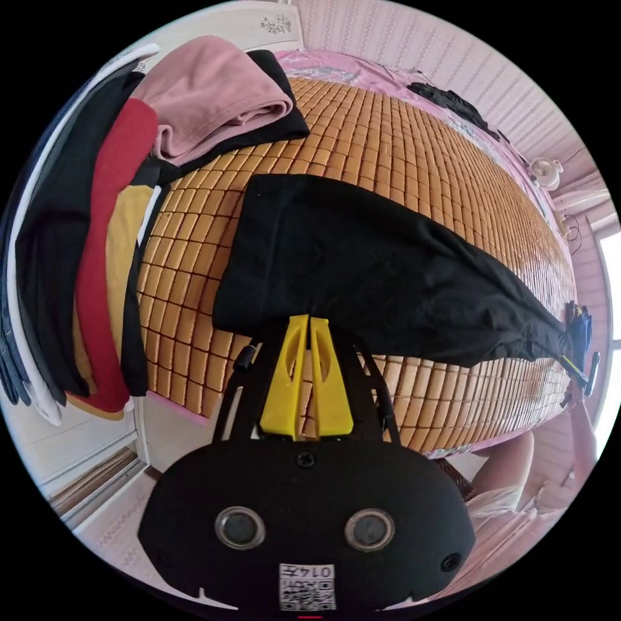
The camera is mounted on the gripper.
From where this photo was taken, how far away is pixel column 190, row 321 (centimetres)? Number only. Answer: 19.0
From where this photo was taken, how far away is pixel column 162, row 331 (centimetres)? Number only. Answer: 18.6
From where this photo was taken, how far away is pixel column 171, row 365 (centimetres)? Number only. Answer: 18.6
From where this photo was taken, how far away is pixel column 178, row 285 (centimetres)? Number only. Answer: 19.2
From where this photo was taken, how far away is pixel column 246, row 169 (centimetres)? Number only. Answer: 20.9
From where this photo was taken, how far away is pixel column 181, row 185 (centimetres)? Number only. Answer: 19.9
